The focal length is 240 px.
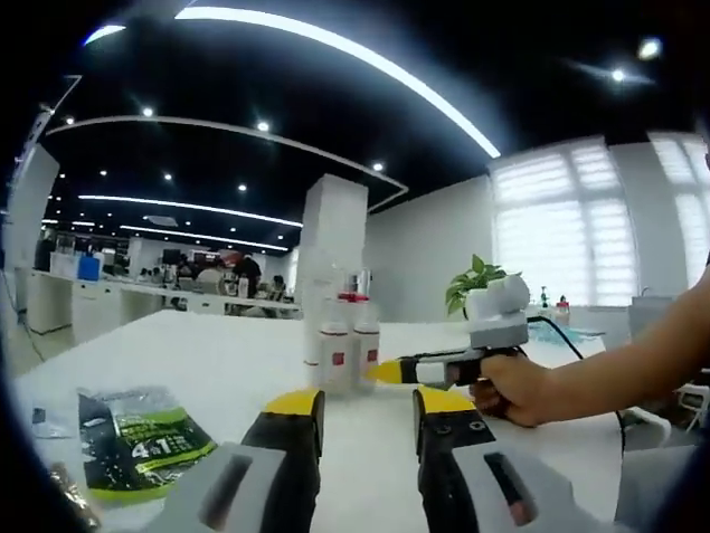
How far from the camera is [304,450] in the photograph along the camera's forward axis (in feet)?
0.193

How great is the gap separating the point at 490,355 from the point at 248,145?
10.795 ft

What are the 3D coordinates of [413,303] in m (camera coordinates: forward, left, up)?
(2.972, -0.751, -0.474)

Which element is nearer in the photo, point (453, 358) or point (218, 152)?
point (453, 358)

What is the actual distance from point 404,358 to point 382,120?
7.937 ft

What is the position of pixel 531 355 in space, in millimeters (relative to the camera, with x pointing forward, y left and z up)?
(449, -452, -223)

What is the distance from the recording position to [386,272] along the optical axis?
3.509m

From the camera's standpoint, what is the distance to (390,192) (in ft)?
11.257

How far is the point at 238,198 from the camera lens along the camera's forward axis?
3829 mm

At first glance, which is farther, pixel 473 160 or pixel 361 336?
pixel 473 160

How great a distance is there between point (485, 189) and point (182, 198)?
5.070 metres

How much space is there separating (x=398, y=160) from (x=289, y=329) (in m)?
2.541

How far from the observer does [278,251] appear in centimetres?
506.5

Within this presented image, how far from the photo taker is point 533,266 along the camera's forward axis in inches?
71.93

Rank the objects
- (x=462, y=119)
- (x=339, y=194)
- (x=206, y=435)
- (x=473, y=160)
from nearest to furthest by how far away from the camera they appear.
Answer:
(x=206, y=435)
(x=462, y=119)
(x=473, y=160)
(x=339, y=194)

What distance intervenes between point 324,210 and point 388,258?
1238 millimetres

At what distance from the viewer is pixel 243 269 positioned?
3.005 meters

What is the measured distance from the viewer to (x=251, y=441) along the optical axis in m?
0.058

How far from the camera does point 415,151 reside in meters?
2.444

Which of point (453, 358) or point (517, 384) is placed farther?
point (453, 358)

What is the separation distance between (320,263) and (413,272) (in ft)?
9.465

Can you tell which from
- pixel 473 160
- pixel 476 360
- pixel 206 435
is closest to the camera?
pixel 206 435

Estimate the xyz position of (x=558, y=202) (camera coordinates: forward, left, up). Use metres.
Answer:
(1.631, -1.996, 0.677)
